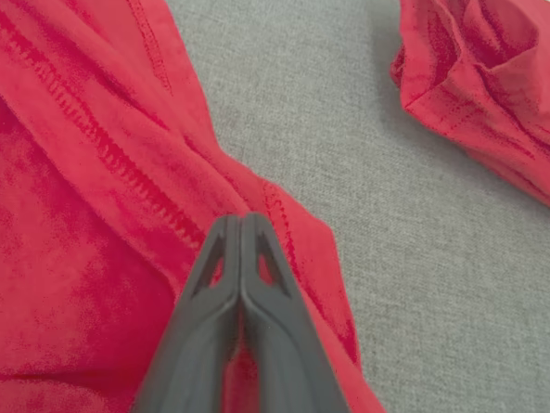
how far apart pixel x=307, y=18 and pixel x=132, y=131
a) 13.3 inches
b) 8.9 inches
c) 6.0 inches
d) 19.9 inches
c
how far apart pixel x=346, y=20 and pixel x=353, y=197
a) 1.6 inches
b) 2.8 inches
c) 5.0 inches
c
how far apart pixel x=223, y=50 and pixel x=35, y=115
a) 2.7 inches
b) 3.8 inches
b
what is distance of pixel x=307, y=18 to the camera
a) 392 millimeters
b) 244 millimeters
b
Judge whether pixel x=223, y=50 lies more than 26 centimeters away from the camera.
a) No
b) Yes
a
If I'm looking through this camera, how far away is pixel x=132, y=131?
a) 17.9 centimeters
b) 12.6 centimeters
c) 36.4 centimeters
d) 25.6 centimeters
b
